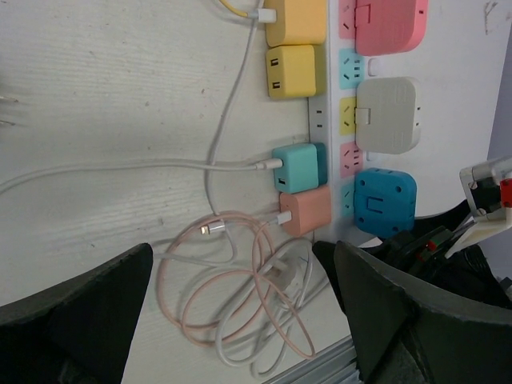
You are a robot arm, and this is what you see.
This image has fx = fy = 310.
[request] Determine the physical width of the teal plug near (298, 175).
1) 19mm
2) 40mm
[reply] 2
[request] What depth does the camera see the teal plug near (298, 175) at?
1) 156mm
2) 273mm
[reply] 2
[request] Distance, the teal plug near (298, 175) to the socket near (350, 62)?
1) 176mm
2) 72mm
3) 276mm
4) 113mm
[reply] 4
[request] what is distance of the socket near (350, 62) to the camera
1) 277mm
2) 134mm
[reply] 1
